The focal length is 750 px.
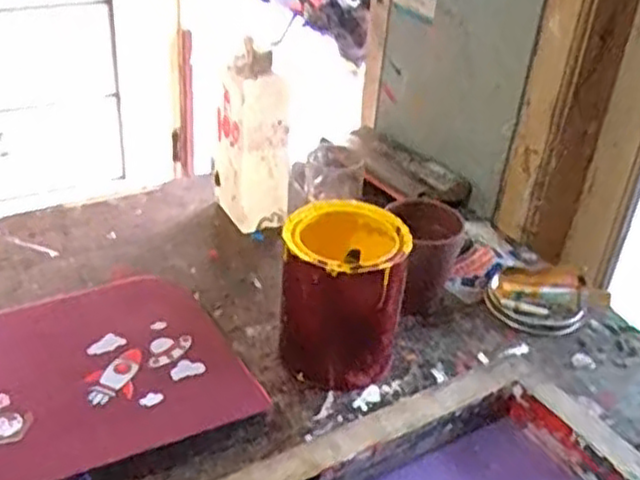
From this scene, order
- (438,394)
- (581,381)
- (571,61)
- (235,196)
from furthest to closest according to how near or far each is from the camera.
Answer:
(235,196) → (571,61) → (581,381) → (438,394)

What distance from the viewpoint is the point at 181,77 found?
72.52 inches

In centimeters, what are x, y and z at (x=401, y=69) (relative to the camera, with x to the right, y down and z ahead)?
(11.0, -23.1, 101.5)

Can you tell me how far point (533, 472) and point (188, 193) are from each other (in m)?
0.520

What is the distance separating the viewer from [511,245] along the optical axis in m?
0.881

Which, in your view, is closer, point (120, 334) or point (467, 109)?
point (120, 334)

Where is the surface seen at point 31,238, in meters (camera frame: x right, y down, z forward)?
(-0.321, -0.002, 0.819)

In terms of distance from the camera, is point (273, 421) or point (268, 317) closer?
point (273, 421)

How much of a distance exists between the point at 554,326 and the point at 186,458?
0.396m

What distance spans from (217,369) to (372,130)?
1.723 feet

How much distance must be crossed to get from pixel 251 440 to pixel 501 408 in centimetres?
21.4

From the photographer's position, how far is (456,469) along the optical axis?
60.9cm

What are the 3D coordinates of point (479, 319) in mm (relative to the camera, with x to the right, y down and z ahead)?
(165, 82, 781)

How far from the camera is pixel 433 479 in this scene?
59.4 cm

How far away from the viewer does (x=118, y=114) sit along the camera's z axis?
5.741 ft

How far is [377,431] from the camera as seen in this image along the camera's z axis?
0.573 meters

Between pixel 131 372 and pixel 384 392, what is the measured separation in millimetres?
227

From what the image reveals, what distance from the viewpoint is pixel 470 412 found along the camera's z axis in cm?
62.2

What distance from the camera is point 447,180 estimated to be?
934 millimetres

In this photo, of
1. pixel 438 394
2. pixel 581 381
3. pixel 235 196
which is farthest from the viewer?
pixel 235 196

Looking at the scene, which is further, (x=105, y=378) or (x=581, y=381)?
(x=581, y=381)

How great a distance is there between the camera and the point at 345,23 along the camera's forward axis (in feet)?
8.786

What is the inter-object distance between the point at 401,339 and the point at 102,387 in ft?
0.946
